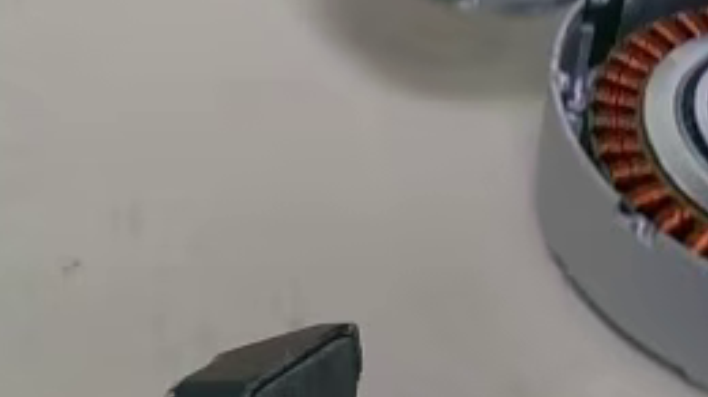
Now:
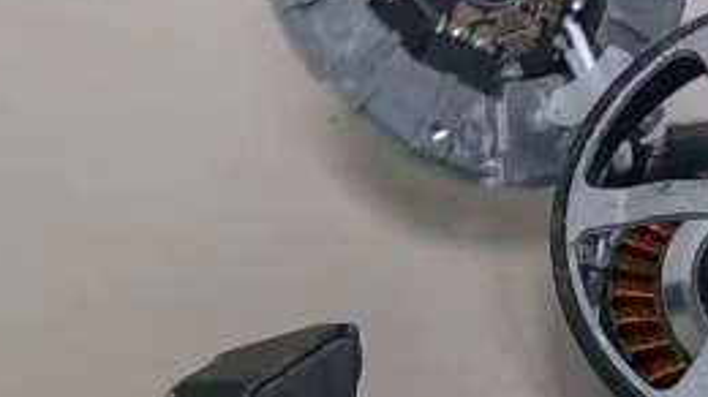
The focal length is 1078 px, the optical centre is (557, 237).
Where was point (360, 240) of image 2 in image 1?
[329, 91]
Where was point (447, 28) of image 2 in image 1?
out of view
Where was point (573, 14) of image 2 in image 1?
out of view
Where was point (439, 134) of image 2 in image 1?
out of view
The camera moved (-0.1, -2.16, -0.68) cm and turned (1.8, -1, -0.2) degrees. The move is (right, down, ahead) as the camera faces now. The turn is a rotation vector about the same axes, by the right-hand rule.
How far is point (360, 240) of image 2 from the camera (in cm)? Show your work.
In image 1: (329, 91)
Lens distortion: small
Corrected for the turn = (329, 91) rotated by (-1.8, 1, 0.2) degrees = (350, 125)
Shift in y = 125 - 240 = -115 px
Pixels from centre = 125 - 237 = -112 px
Depth = (focal length * move down - pixels from centre * move ahead) / shift = (1078 * (-2.16) - (-112) * (-0.68)) / (-115) = (-2328.48 - 76.16) / (-115) = -2404.64 / (-115) = 20.9 cm
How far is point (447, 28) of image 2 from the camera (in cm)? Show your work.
In image 1: out of view, so can't triangulate
Depth by eye: about 17.1 cm
